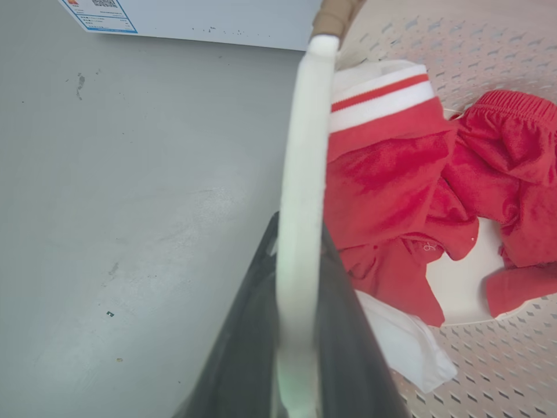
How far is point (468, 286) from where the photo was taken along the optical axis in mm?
284

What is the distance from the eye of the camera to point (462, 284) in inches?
11.25

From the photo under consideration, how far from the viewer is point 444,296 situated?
290mm

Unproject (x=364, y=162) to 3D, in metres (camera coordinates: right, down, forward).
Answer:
(0.062, -0.034, 0.200)

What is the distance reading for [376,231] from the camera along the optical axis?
19.5cm

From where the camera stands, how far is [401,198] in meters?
0.191

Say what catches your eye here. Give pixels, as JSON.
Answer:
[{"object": "white side handle", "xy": [306, 144]}]

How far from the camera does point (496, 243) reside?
0.929 feet

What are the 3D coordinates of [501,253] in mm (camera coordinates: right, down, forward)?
(239, 48, 282)

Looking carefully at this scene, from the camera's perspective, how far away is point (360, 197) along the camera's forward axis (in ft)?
0.653

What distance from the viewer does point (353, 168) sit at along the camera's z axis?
0.667 feet
